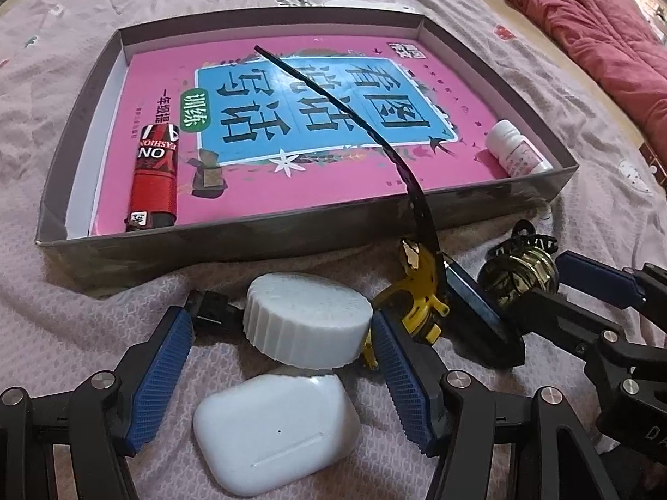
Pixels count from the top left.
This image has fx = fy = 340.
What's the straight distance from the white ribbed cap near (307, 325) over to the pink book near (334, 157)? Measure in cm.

11

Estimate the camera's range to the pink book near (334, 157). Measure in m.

0.18

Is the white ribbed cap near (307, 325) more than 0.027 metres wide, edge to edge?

Yep

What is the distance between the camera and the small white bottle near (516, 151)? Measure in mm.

167

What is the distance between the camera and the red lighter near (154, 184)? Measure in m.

0.15

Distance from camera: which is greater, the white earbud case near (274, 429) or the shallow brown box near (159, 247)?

shallow brown box

